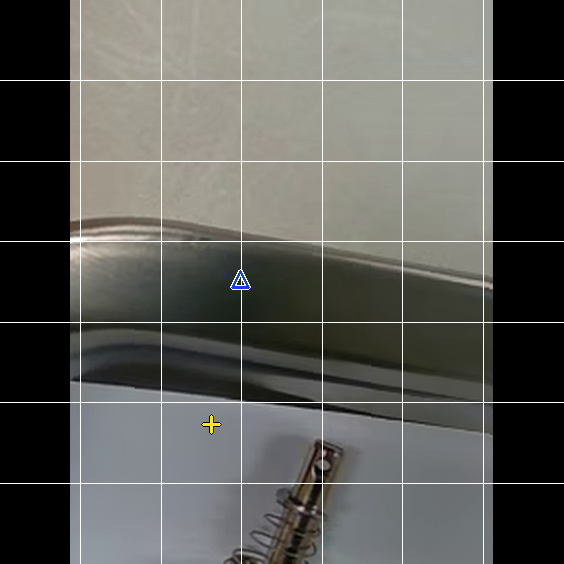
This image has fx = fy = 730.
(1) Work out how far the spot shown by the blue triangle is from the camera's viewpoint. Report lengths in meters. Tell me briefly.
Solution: Looks like 0.082 meters.
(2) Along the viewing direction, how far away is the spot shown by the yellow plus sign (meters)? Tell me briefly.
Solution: Approximately 0.111 meters.
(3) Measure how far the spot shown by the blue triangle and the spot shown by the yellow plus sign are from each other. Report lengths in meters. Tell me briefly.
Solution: I'd say 0.037 meters.
